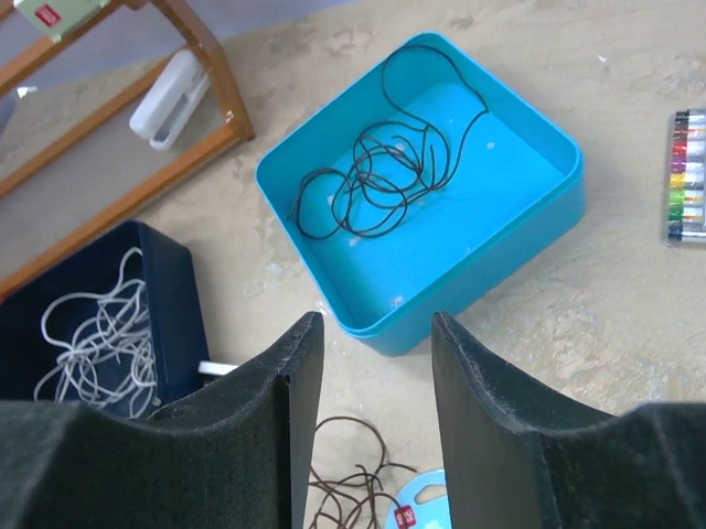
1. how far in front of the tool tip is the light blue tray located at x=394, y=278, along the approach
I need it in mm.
141
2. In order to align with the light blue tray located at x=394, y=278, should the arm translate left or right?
right
